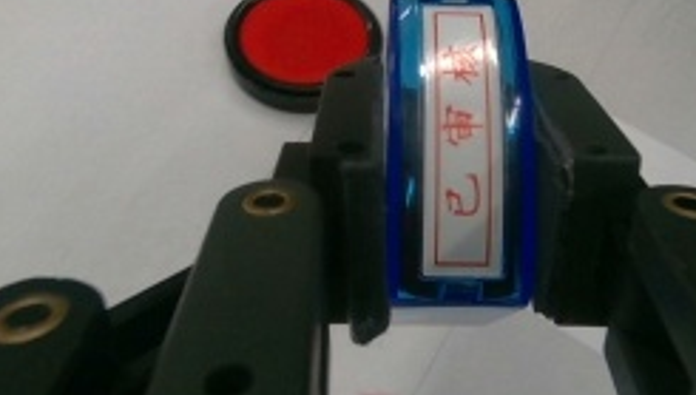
Q: Camera distance of the blue stamp near (x=461, y=152)?
A) 38.6 cm
B) 4.9 cm
C) 19.4 cm
D) 9.7 cm
A: D)
Q: What is the depth value of the spot at pixel (x=254, y=211)?
A) 5.4 cm
B) 8.0 cm
C) 3.6 cm
D) 11.8 cm
A: B)
Q: How far would I have to move to get from the blue stamp near (x=461, y=152) to the spot at pixel (x=211, y=103) in a straight line?
A) 34.4 cm
B) 5.5 cm
C) 18.7 cm
D) 10.1 cm
A: C)
